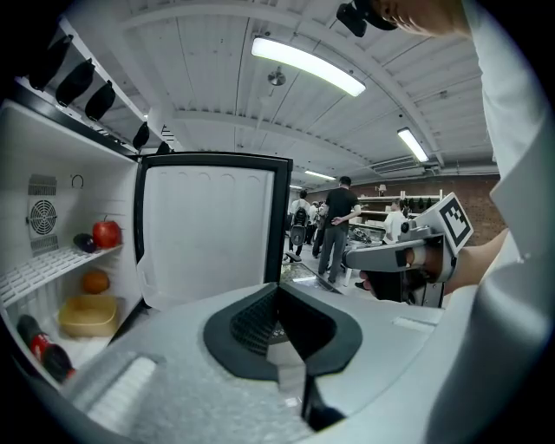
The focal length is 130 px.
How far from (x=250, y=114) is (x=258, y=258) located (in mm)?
2803

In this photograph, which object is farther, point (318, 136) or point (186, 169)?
point (318, 136)

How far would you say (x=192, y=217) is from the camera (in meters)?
0.287

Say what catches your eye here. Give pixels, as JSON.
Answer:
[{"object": "yellow container", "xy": [87, 315]}]

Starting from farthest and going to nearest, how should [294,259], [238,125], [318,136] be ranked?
[318,136] > [238,125] > [294,259]

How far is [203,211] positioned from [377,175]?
16.072ft

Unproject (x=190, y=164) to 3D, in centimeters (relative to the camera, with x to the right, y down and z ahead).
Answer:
(-21.2, -13.6, 27.2)

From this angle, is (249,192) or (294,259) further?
(294,259)

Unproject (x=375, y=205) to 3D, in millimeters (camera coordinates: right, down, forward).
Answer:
(2994, -448, 3403)

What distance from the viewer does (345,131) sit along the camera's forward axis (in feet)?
7.354

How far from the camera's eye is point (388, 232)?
1561 millimetres

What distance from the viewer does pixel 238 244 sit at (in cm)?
29.9

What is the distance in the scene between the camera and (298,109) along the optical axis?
1.873 m

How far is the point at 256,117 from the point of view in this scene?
218.9cm

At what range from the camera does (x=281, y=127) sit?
95.62 inches

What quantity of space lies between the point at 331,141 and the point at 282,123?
1286 mm

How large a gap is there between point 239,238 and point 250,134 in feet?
10.782

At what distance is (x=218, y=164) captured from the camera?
277 millimetres
